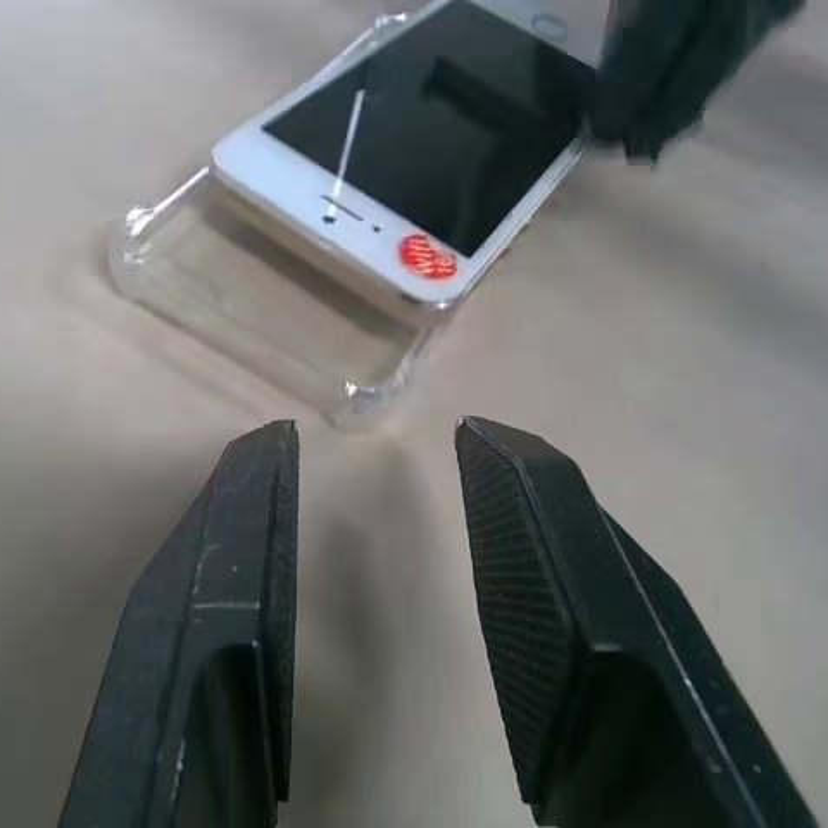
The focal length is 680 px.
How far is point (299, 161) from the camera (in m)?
0.127
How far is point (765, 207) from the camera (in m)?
0.168
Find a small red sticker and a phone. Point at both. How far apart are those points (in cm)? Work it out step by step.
Small red sticker: pixel (432, 263), depth ≈ 12.0 cm
Phone: pixel (401, 168), depth ≈ 13.2 cm
Difference across the image ≈ 2.2 cm
Depth difference = 13.2 − 12.0 = 1.2 cm
Total distance = √(difference across the image² + depth difference²) = √(2.2² + 1.2²) = 2.5 cm
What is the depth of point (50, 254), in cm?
11.8
